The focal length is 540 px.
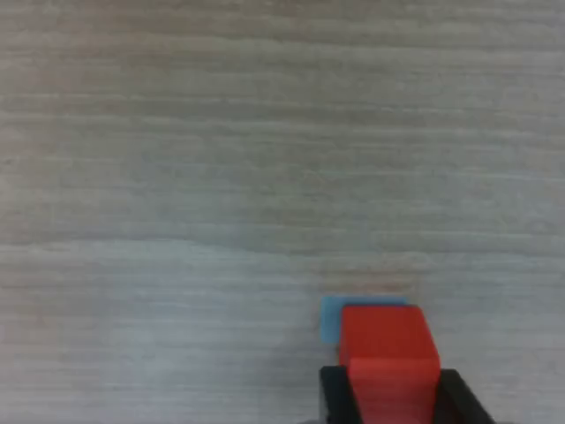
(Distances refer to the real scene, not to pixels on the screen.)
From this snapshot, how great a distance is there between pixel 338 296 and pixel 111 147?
8.2 centimetres

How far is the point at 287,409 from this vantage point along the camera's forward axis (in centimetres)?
19.3

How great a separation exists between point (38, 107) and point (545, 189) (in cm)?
14.3

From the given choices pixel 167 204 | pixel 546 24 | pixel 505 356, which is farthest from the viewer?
pixel 505 356

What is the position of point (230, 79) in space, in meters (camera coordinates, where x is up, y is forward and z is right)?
(0.036, 0.144, -0.014)

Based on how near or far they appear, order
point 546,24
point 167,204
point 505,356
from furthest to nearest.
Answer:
point 505,356
point 167,204
point 546,24

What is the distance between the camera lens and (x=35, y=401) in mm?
193

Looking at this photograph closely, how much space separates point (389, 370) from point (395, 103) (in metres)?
0.07

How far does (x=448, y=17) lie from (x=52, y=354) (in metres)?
0.16

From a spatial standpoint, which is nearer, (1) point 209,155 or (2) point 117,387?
(1) point 209,155

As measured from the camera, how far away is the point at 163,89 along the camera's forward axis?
145 mm

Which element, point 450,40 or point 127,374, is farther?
point 127,374

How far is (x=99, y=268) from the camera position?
16.9 cm

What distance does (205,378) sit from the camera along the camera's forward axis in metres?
0.19

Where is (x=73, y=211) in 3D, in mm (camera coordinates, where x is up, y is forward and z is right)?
(1, 161, -62)

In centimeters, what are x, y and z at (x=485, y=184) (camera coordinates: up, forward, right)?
(0.8, 15.5, 5.8)

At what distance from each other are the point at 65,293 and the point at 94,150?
5.1 cm

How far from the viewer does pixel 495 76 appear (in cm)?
14.2

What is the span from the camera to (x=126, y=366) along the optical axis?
186mm

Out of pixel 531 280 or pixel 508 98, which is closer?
pixel 508 98

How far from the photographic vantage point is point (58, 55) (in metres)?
0.14

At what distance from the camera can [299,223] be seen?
0.16m

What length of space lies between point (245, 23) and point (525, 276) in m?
0.11
